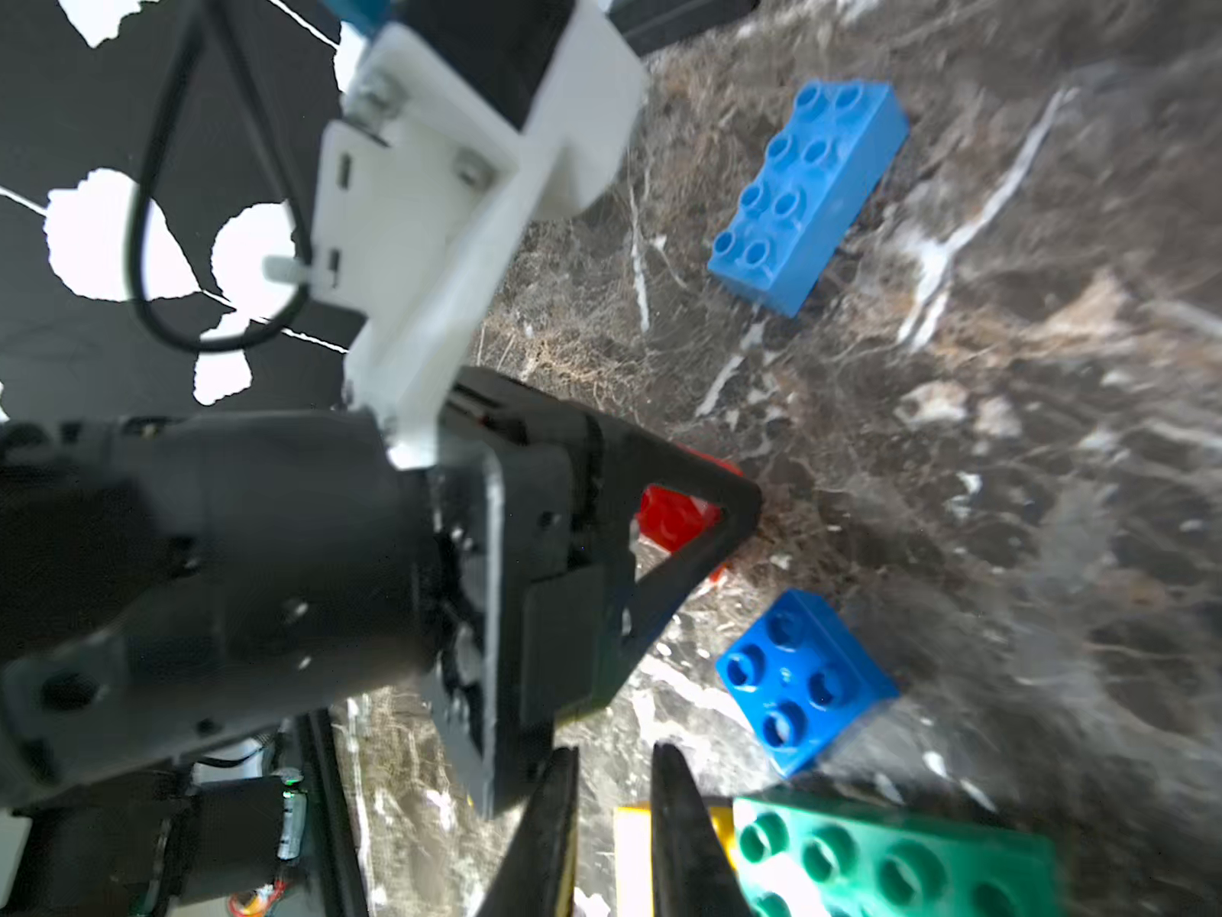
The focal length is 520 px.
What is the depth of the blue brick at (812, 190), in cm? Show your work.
True span: about 3.5 cm
Endpoints: (765, 162), (856, 216)
Apparent span = sqrt((856 - 765)^2 + (216 - 162)^2) = 106 px
Depth = focal length * true span / apparent span = 520 * 3.5 / 106 = 17.2 cm
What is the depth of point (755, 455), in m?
0.18
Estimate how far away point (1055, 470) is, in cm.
12.0
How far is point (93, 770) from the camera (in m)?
0.07
